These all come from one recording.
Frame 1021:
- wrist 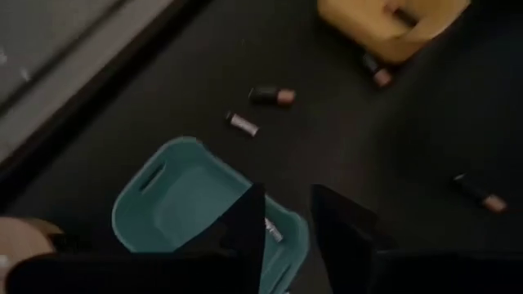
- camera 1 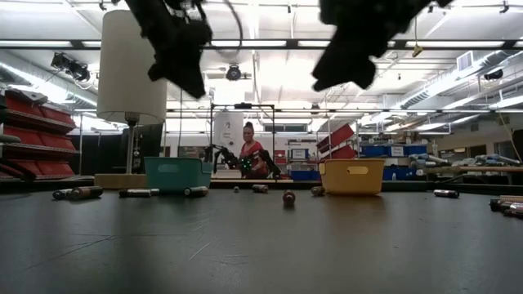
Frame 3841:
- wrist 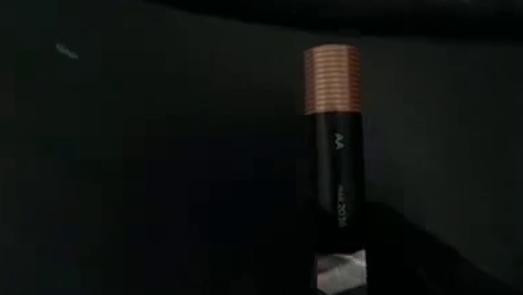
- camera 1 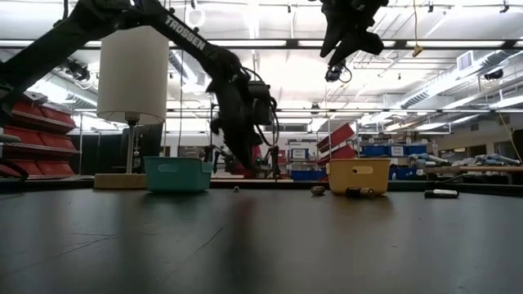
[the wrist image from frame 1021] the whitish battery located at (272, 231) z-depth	26.6 centimeters
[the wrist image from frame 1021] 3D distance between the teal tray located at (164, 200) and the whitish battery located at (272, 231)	11.8 centimeters
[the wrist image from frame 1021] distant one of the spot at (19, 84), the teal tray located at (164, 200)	the spot at (19, 84)
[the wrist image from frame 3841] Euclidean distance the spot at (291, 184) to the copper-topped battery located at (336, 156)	5.2 centimeters
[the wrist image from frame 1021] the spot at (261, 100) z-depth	31.4 centimeters
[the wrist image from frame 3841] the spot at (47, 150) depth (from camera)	15.6 centimeters
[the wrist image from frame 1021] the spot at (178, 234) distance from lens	27.0 centimeters
